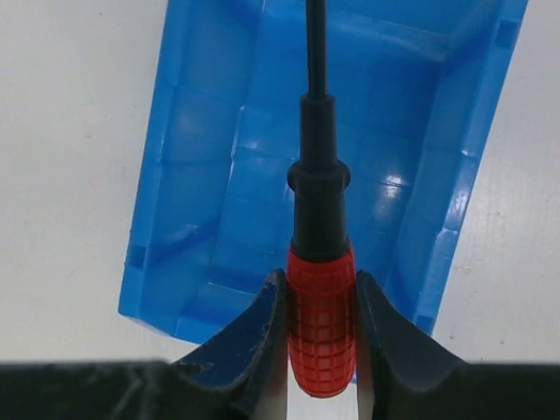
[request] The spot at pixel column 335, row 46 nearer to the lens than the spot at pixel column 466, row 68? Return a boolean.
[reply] False
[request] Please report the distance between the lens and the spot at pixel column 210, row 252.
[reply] 32.5 cm
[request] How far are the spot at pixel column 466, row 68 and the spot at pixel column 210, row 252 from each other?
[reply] 20.0 cm
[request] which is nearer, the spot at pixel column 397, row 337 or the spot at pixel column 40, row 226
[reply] The spot at pixel column 397, row 337
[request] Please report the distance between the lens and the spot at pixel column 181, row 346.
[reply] 35.5 cm
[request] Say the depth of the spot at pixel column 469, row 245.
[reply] 30.4 cm
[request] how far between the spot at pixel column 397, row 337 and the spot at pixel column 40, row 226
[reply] 34.1 cm
